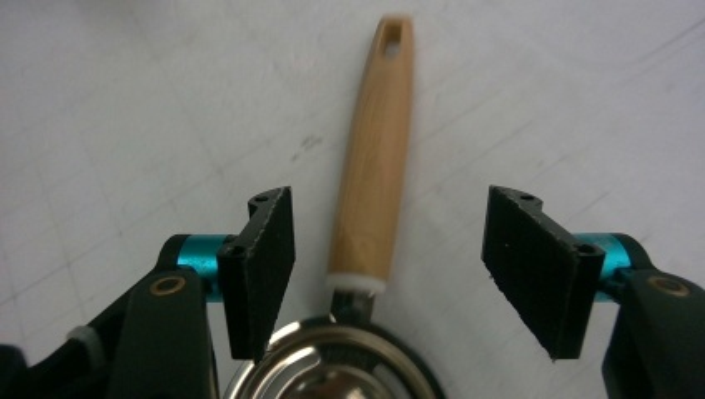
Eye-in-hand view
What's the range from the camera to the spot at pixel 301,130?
0.155 metres.
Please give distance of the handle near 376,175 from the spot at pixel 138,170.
0.105 metres.
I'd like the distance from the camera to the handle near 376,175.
0.129 metres.
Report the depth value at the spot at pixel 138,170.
0.156 metres.
